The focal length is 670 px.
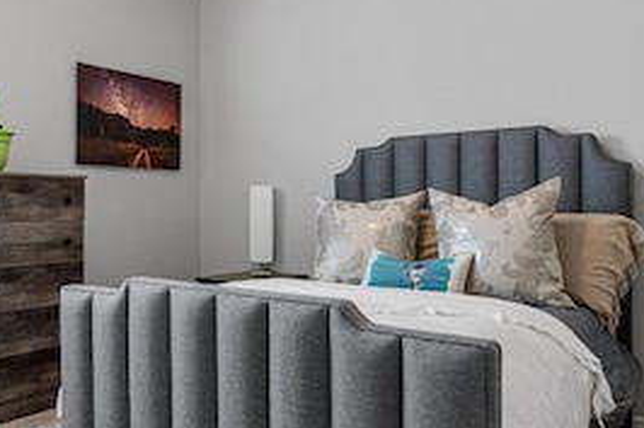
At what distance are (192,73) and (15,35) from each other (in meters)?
1.42

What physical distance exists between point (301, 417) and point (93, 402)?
0.90 m

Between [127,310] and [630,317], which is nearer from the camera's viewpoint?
[127,310]

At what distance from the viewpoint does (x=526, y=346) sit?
193 cm

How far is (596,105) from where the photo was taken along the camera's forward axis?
3.30 m

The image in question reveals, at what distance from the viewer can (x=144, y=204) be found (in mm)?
4201

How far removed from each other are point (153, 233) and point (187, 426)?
8.35 feet

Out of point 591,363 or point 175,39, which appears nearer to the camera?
point 591,363

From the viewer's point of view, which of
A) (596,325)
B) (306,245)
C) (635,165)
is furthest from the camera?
(306,245)

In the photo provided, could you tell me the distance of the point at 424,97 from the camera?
3.74m

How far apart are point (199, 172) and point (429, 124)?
1706 mm

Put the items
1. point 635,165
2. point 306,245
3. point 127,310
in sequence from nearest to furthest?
1. point 127,310
2. point 635,165
3. point 306,245

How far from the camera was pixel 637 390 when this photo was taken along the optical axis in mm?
3059

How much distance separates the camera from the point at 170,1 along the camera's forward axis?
14.4ft

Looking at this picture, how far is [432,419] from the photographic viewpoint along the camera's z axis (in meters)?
1.43

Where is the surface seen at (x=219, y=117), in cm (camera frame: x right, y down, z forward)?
(-73, -67, 452)

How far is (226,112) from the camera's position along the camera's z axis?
4477 millimetres

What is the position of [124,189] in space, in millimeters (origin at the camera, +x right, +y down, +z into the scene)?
(-1262, -154, 4068)

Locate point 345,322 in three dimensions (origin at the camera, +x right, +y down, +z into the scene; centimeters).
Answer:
(4, 25, 157)

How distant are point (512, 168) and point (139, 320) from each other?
81.8 inches

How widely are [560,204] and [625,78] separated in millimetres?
629

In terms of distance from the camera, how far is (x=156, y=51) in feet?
14.0

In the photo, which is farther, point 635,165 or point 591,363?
point 635,165
